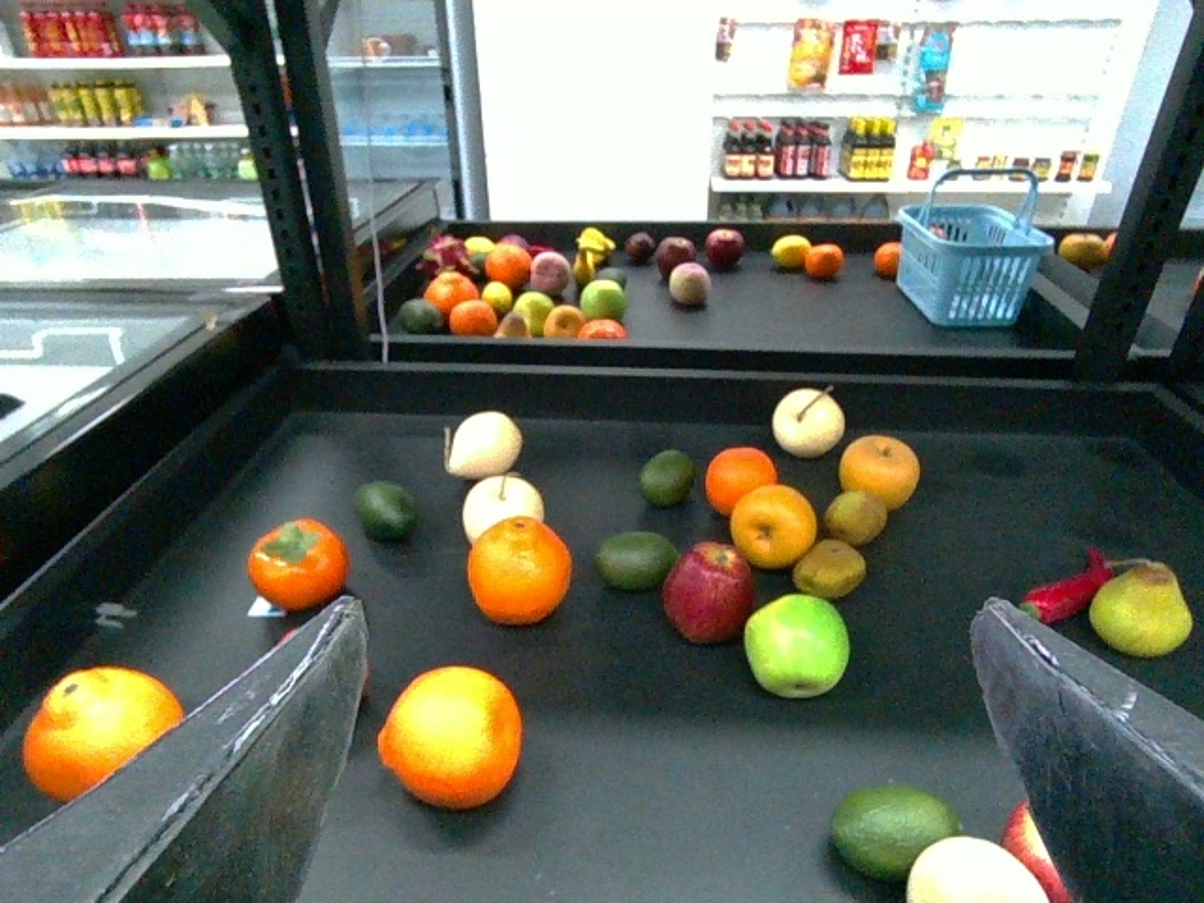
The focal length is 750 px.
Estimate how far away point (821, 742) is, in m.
0.586
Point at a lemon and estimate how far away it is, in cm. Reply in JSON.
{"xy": [792, 249], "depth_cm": 176.8}
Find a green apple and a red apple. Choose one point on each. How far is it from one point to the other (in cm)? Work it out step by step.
Green apple: at (796, 638), depth ≈ 59.3 cm
Red apple: at (708, 591), depth ≈ 64.9 cm
Gap in the image plane ≈ 6.8 cm
Depth gap = 64.9 - 59.3 = 5.6 cm
Straight-line distance = sqrt(gap in the image plane^2 + depth gap^2) = sqrt(6.8^2 + 5.6^2) = 8.8 cm
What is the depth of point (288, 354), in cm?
105.9
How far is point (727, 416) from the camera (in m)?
1.046
